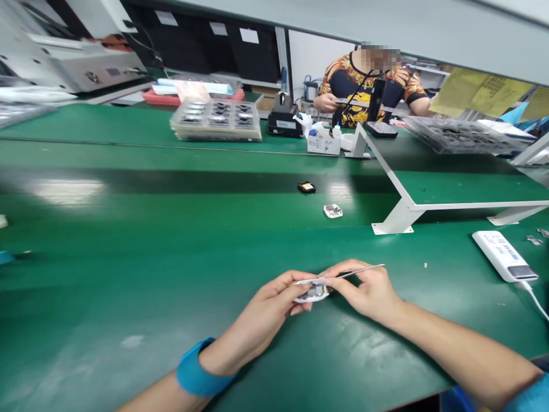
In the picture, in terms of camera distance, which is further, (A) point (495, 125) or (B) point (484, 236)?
(A) point (495, 125)

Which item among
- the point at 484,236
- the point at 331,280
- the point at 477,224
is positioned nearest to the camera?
the point at 331,280

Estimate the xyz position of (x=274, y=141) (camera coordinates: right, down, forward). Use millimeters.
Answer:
(1, -308, 721)

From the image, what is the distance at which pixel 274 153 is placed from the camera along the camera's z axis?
2.202 ft

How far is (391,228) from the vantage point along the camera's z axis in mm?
327

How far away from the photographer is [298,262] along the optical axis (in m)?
0.362

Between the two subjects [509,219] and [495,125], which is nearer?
[509,219]

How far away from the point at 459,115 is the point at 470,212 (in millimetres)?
428

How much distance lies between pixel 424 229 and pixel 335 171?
0.363 meters

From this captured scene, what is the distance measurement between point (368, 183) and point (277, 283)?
1.385 ft

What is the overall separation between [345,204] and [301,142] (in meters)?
0.414

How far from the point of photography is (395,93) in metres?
0.772

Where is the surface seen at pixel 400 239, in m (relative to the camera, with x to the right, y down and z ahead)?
(0.262, 0.102, 0.334)

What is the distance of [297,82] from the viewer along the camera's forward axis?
2.246m

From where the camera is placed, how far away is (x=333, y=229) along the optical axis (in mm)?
387

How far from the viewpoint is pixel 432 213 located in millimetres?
355

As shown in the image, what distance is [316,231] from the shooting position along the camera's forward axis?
0.396 meters

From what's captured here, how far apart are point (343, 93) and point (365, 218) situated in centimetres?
96.3

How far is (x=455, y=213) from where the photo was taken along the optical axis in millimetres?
340

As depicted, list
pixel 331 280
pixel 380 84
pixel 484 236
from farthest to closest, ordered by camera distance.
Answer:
pixel 380 84 > pixel 484 236 > pixel 331 280

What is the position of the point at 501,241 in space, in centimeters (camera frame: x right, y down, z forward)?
(49.1, 11.2, 25.0)

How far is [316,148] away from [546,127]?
3.972 feet

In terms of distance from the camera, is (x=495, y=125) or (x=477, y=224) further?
(x=495, y=125)
